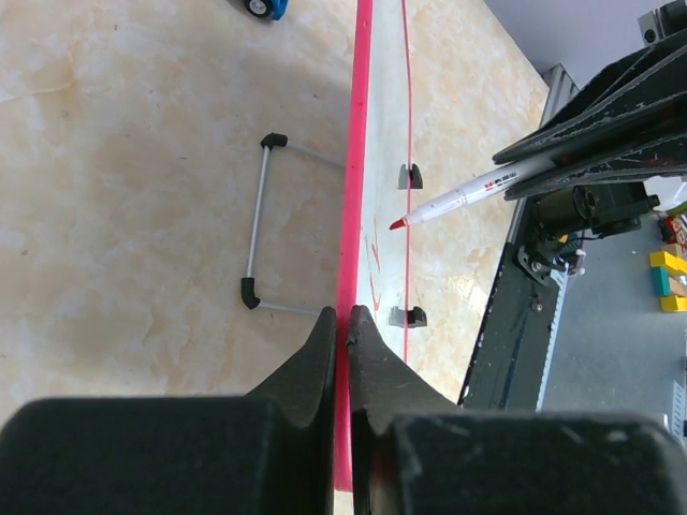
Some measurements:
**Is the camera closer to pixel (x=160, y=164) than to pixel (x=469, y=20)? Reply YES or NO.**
YES.

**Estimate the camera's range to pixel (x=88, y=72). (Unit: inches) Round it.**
13 inches.

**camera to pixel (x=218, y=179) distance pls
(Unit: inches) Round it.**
15 inches.

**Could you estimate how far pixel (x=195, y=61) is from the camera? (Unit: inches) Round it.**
15 inches.

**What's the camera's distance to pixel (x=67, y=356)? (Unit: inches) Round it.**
12 inches.

